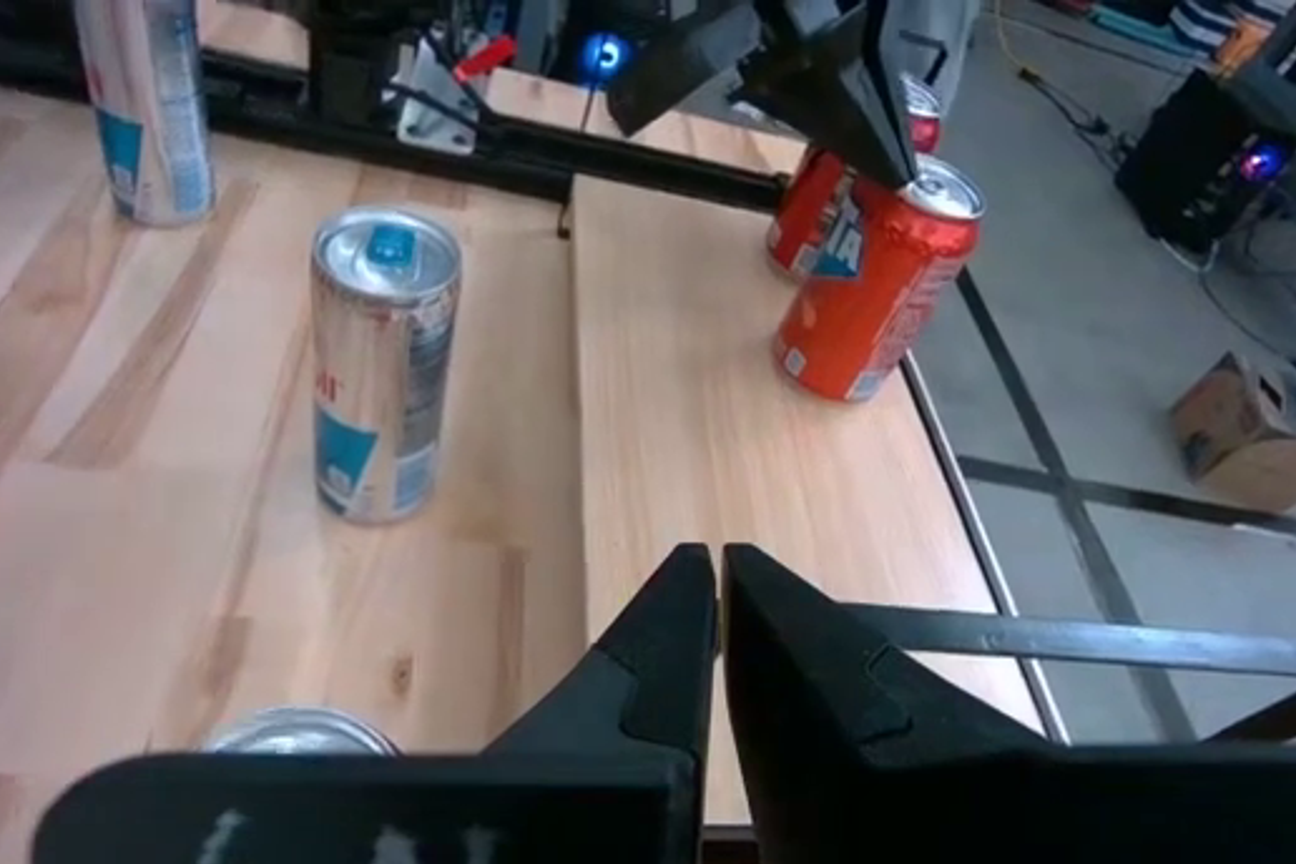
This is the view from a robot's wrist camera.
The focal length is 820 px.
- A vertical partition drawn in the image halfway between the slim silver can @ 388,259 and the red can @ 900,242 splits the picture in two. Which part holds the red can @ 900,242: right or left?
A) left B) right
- B
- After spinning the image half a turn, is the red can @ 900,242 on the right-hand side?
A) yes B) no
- B
